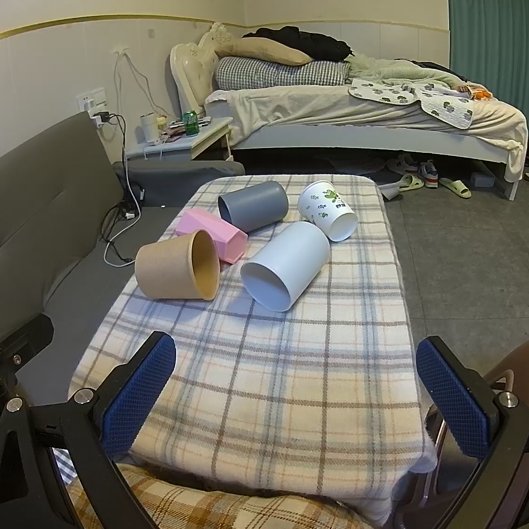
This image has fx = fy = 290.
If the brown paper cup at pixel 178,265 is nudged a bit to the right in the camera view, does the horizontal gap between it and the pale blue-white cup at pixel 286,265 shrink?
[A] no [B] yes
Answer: [B]
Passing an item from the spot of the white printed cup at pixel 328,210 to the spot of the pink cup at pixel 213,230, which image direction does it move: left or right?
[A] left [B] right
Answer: [A]
